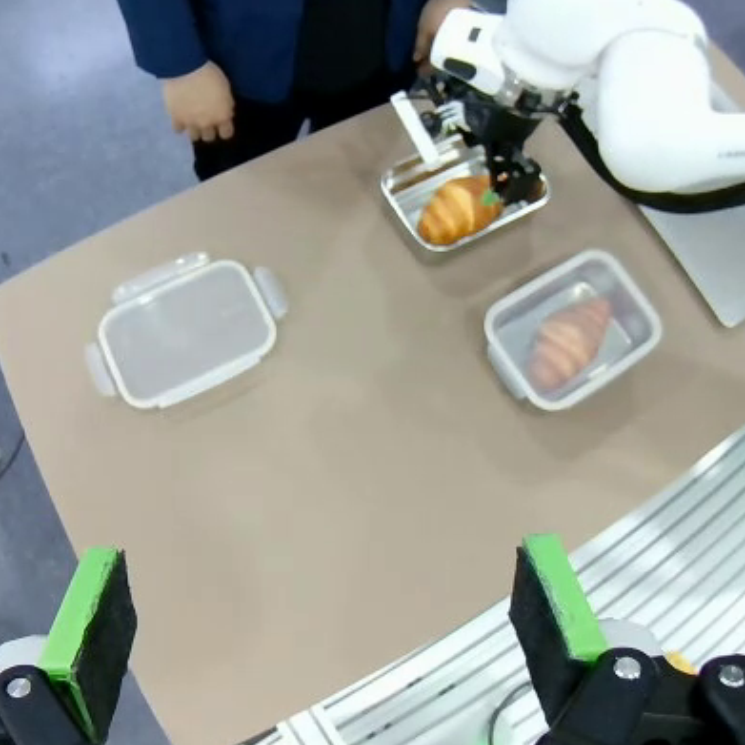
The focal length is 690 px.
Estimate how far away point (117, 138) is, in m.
1.935
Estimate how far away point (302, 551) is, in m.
0.695
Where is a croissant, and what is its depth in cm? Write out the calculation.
Location: (572, 334)
Endpoints: (539, 327), (596, 355)
Size in pixels = sqrt((596 - 539)^2 + (355 - 327)^2) = 64 px
Real size: about 7.1 cm
Depth = focal length * real size / size in pixels = 690 * 7.1 / 64 = 76.5 cm
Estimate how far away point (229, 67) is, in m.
0.824
